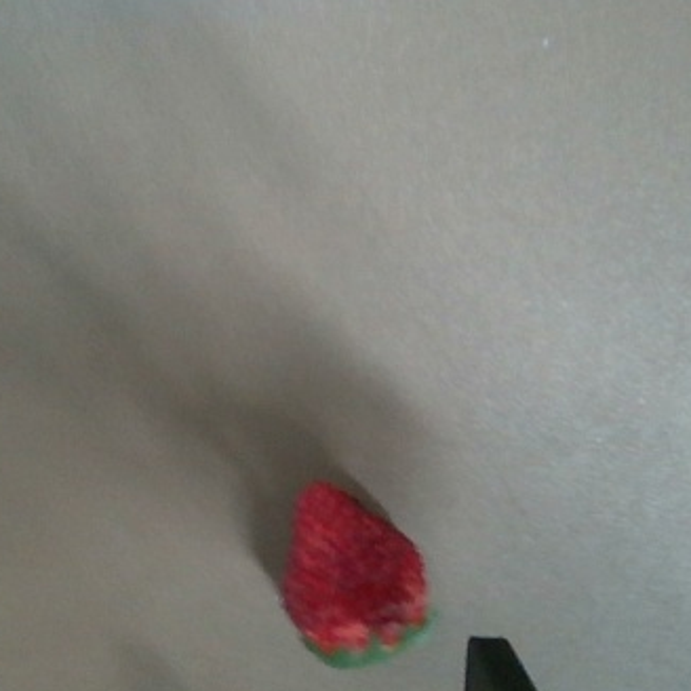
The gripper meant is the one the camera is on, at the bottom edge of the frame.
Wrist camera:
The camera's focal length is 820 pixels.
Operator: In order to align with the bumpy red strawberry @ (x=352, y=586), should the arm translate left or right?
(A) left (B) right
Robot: B
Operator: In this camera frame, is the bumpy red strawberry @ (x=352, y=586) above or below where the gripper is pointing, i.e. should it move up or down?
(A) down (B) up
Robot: B
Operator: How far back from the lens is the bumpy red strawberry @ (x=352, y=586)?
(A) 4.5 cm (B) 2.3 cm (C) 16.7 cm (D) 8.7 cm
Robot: C
